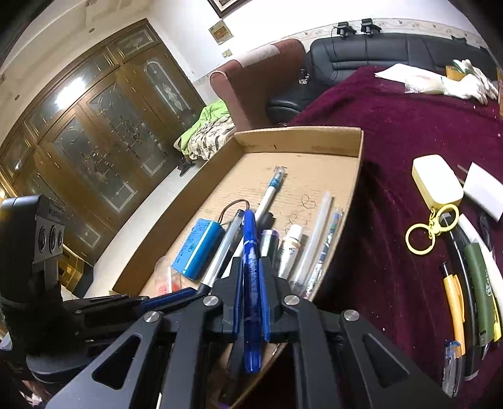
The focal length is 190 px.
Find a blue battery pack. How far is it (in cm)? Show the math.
Position in the image: (196, 248)
Edges: (182, 275), (214, 220)
Size in pixels = sqrt((214 - 182)^2 + (275 - 220)^2) = 64 px
True size ≈ 6.6 cm
Depth = focal length * true size / size in pixels = 190 * 6.6 / 64 = 19.6 cm
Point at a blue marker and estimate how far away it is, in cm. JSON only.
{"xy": [250, 261], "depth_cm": 12.8}
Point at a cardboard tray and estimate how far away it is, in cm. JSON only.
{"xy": [301, 138], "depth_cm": 23.3}
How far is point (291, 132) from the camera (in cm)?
23.7
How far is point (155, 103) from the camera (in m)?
2.354
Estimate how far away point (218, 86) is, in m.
1.090
